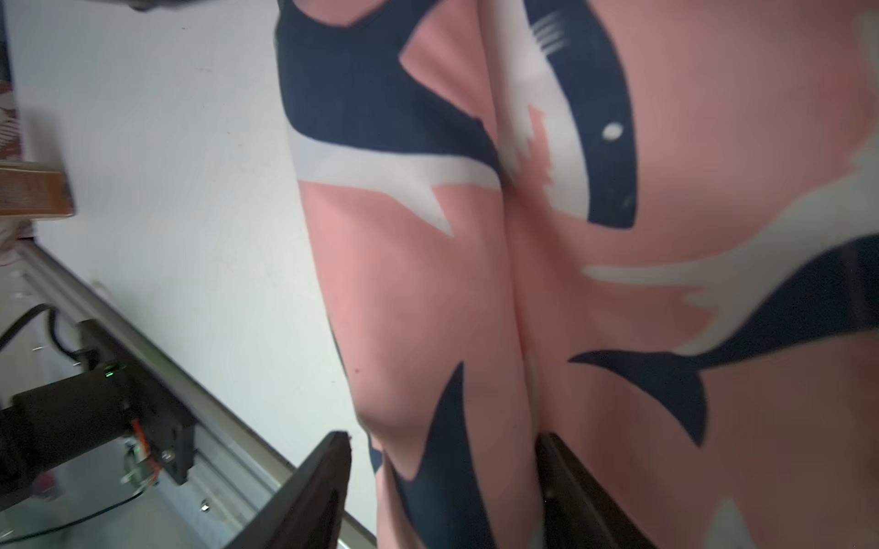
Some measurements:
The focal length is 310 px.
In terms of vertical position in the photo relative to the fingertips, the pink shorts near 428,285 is further up.
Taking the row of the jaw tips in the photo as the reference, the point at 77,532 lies below it.
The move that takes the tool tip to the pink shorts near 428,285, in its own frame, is 0 inches left, 2 inches up and 0 inches forward.
